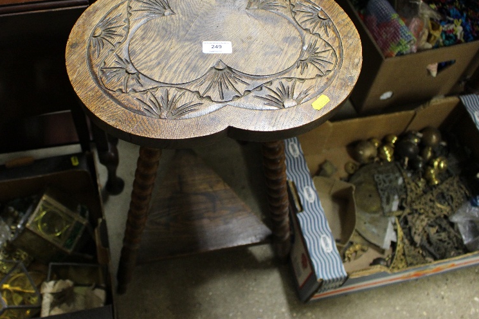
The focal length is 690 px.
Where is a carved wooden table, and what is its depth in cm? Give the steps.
Location: (210, 60)
Edge pixels: (79, 96), (349, 22)
Span in pixels = sqrt((349 - 79)**2 + (96 - 22)**2) = 280 px
Physical span ~ 37.1 cm
Distance from the camera = focal length * physical span / span in pixels = 690 * 37.1 / 280 = 91.4 cm
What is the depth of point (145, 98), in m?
0.869
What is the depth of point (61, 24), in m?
1.001
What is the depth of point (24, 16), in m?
0.974
